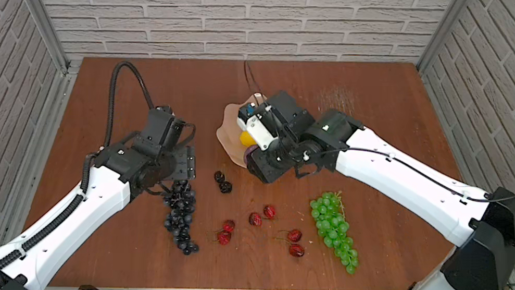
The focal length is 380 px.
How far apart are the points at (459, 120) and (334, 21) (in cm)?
46.7
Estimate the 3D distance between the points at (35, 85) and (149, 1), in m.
0.42
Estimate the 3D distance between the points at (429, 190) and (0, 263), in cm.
51.3
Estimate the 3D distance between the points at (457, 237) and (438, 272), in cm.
10.3
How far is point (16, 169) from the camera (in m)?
1.02
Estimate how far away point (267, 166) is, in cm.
70.2
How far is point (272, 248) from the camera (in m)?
0.89
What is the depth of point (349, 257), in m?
0.84
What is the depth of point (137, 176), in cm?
56.1
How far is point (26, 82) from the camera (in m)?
1.06
